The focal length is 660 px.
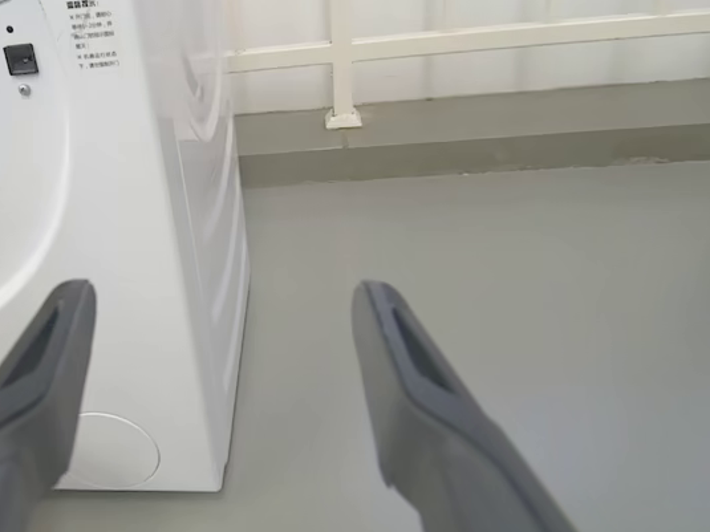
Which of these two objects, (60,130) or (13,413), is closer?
(13,413)

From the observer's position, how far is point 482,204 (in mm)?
1162

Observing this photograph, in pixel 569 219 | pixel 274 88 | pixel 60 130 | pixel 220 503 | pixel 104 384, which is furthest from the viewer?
pixel 274 88

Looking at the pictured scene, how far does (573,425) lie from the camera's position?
75.5cm

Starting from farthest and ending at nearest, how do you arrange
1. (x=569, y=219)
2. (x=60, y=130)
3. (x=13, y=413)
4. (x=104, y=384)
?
(x=569, y=219) → (x=104, y=384) → (x=60, y=130) → (x=13, y=413)

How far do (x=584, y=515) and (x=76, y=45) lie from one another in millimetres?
582

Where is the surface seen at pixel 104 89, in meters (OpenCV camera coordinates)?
(-0.166, -0.118, 0.411)

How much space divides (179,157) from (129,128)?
0.072 m

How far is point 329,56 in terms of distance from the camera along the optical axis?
48.40 inches

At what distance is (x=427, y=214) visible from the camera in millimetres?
1143

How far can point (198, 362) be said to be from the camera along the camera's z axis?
550 millimetres

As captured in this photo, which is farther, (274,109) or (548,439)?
(274,109)

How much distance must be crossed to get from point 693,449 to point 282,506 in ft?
1.304

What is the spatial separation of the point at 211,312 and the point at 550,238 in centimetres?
62.3

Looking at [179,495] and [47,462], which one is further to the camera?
[179,495]

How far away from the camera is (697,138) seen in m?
1.256

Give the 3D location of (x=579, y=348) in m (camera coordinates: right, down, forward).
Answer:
(0.252, 0.092, 0.856)

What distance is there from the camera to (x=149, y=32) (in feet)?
1.343

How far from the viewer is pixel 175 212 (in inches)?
18.93

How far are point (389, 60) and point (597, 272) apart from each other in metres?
0.611

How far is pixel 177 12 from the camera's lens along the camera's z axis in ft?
1.627

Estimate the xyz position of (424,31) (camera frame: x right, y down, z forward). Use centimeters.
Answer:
(13.1, -44.9, 127.8)

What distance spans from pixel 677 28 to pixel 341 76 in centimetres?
58.8
